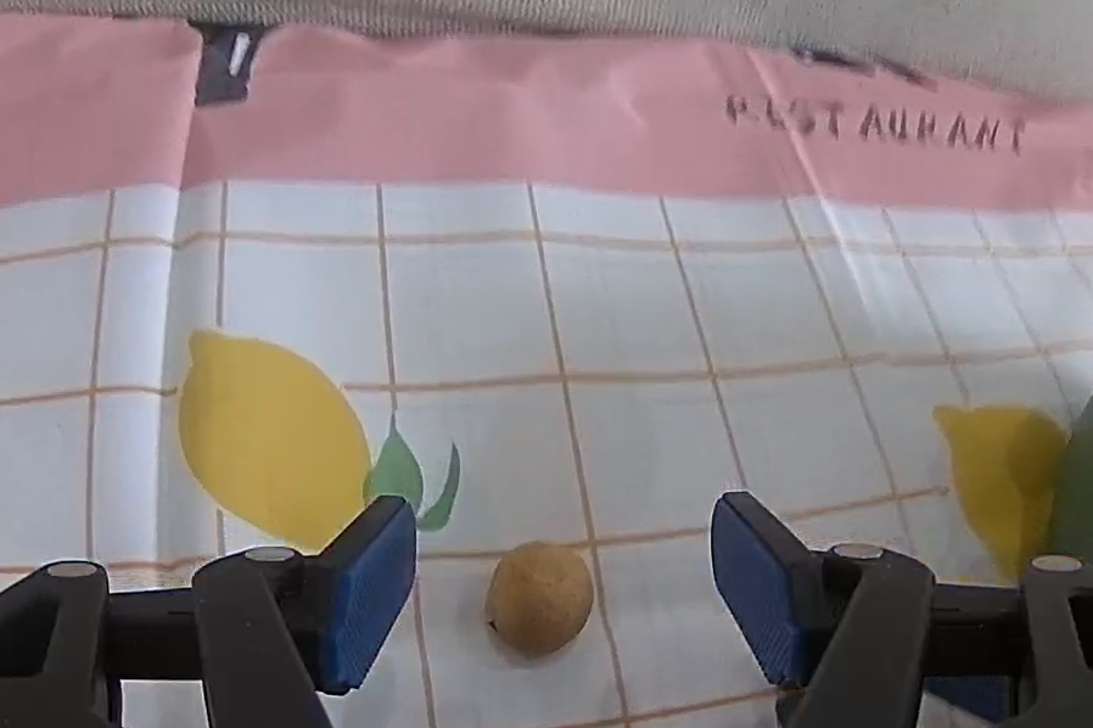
Where the small brown fruit at <541, 587> currently is, that's where the picnic cloth at <6, 295> should go; what's the move in the camera's left/right, up/down and forward/back directions?
1. right: 16.1 centimetres, then down: 6.9 centimetres, then back: 2.7 centimetres 2. left: 16.1 centimetres, then down: 6.9 centimetres, then back: 2.7 centimetres 3. right: 16.1 centimetres, then up: 6.9 centimetres, then back: 2.7 centimetres 4. left: 16.1 centimetres, then up: 6.9 centimetres, then back: 2.7 centimetres
Answer:
1.
Does the small brown fruit at <541, 587> exceed the width that fits between gripper fingers opened to 1 centimetre?
1. Yes 2. No
Answer:
1.
